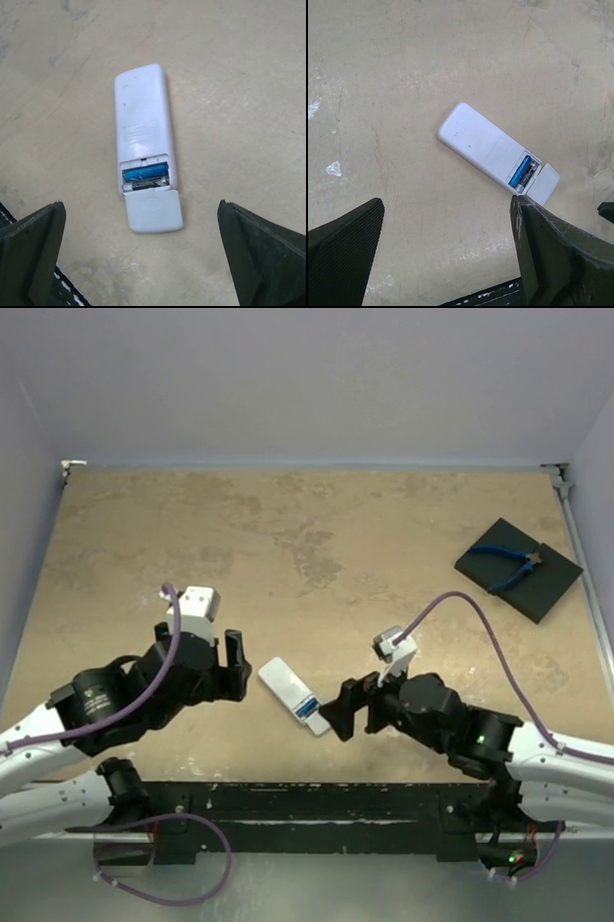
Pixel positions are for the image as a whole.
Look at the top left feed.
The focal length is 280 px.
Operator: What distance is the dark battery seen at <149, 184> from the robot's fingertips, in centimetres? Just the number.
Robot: 10
